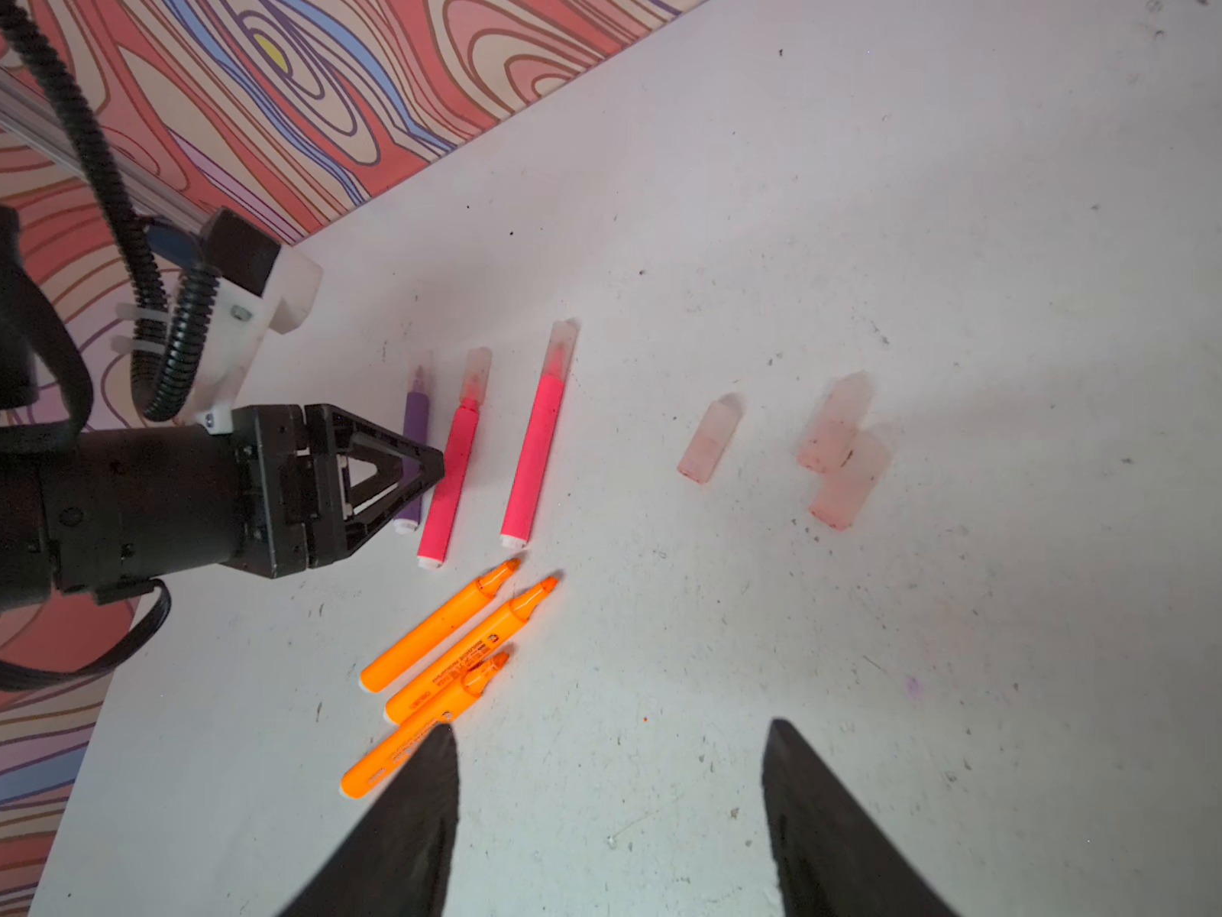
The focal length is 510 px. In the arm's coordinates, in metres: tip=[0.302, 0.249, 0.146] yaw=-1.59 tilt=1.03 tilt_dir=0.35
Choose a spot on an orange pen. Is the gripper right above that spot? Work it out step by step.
Orange pen: pixel (455, 613)
Where the gripper would land: (773, 738)
Gap right in the picture ~ -0.161 m
Gap up in the picture ~ 0.058 m
Picture right, in the arm's axes = (cos(yaw), sin(yaw)) = (cos(-1.59), sin(-1.59)) = (-0.019, -1.000)
Picture up, in the arm's axes = (-sin(yaw), cos(yaw)) = (1.000, -0.019)
Move = gap right * picture right + gap up * picture up = -0.161 * (-0.019, -1.000) + 0.058 * (1.000, -0.019) = (0.061, 0.160) m
Target = tip + move = (0.302, 0.249) + (0.061, 0.160) = (0.363, 0.409) m
Length of the move = sqrt(0.061**2 + 0.160**2) = 0.171 m
Lined up (within 0.02 m)? 0.171 >= 0.02, so no
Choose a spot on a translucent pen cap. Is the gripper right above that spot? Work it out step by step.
Translucent pen cap: pixel (475, 374)
Where the gripper would land: (773, 738)
Gap right in the picture ~ -0.170 m
Gap up in the picture ~ 0.213 m
Picture right, in the arm's axes = (cos(yaw), sin(yaw)) = (cos(-1.59), sin(-1.59)) = (-0.019, -1.000)
Picture up, in the arm's axes = (-sin(yaw), cos(yaw)) = (1.000, -0.019)
Move = gap right * picture right + gap up * picture up = -0.170 * (-0.019, -1.000) + 0.213 * (1.000, -0.019) = (0.216, 0.166) m
Target = tip + move = (0.302, 0.249) + (0.216, 0.166) = (0.518, 0.415) m
Length of the move = sqrt(0.216**2 + 0.166**2) = 0.272 m
Lined up (within 0.02 m)? 0.272 >= 0.02, so no
